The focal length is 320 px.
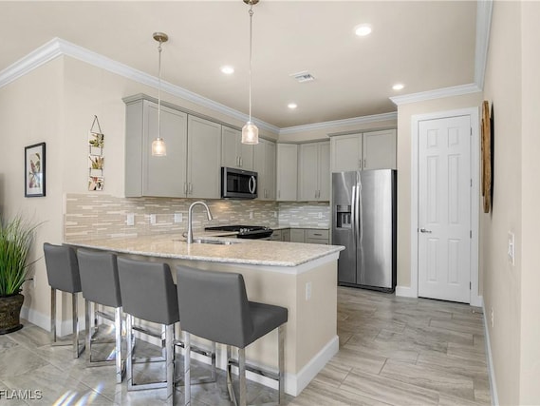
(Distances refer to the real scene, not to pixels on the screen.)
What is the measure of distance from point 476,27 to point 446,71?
911 mm

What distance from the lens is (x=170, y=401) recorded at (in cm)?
193

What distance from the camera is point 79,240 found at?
122 inches

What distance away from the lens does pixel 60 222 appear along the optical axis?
302cm

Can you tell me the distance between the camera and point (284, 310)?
2.01 metres

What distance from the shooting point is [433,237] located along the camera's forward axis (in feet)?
13.2

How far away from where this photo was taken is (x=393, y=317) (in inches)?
136

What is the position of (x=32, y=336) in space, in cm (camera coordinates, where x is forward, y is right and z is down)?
(302, -219, 123)

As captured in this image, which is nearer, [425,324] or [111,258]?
[111,258]

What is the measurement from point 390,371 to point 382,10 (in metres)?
2.67

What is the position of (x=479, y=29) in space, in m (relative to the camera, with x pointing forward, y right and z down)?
(2.49, 1.67, -1.38)

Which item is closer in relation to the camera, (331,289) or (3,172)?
(331,289)

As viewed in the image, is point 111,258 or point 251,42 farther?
point 251,42

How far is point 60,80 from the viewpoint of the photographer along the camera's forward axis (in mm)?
3042

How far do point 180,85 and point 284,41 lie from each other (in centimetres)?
162

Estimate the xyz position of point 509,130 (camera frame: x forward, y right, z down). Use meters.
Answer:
(1.38, 1.06, -0.32)

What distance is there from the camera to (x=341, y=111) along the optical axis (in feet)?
16.2

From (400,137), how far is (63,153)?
12.8 feet

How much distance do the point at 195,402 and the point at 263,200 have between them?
149 inches

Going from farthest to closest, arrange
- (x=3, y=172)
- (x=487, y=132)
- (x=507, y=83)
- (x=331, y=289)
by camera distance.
(x=3, y=172)
(x=331, y=289)
(x=487, y=132)
(x=507, y=83)

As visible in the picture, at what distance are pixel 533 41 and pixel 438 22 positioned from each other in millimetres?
1747

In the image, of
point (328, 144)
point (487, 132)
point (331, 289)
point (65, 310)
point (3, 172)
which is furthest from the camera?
point (328, 144)

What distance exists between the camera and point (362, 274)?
4612 mm
